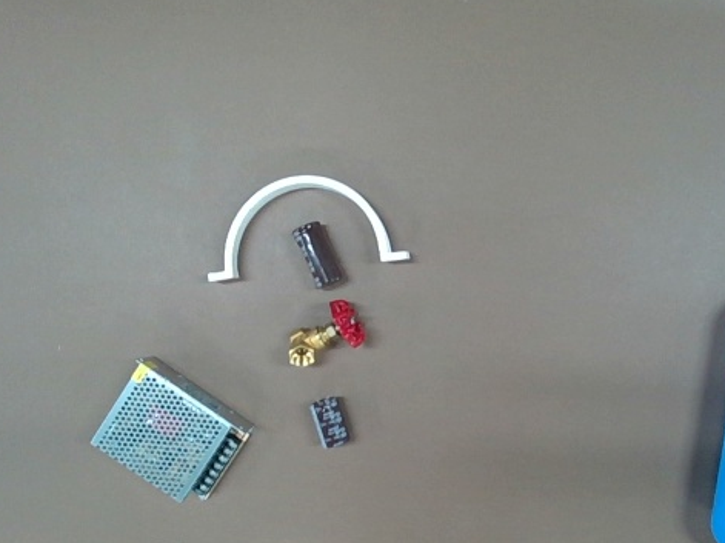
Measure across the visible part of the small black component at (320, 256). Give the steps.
Actual size ~ 6.2 cm
Edges: (306, 225), (333, 284)
Size in the image = sqrt((333 - 306)**2 + (284 - 225)**2) = 65 px
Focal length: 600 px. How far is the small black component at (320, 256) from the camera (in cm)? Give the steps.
Distance = focal length * actual size / size in the image = 600 * 6.2 / 65 = 57.2 cm
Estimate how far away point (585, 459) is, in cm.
62.1
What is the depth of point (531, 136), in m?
0.590
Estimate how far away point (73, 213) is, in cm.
60.8
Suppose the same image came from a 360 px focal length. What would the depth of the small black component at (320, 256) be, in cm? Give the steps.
Distance = focal length * actual size / size in the image = 360 * 6.2 / 65 = 34.3 cm
